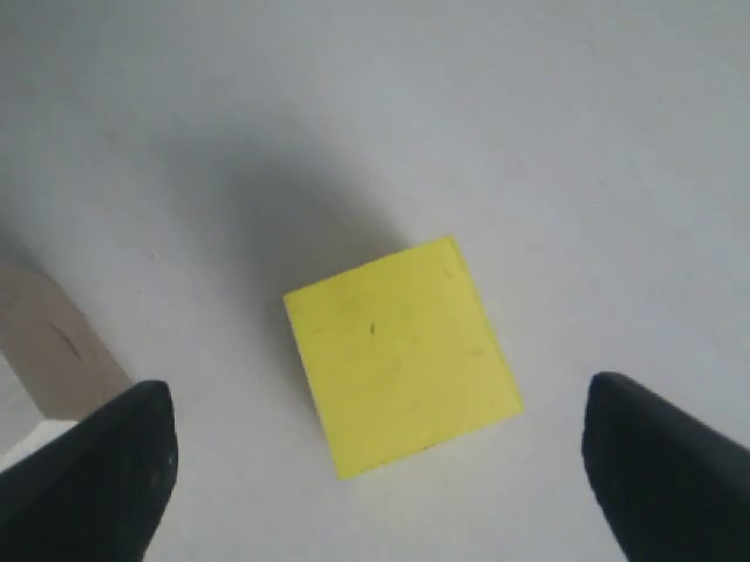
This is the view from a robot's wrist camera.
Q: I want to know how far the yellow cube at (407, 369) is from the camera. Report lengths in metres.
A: About 0.181 metres
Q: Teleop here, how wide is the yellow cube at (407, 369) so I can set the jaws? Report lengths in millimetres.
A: About 59 millimetres
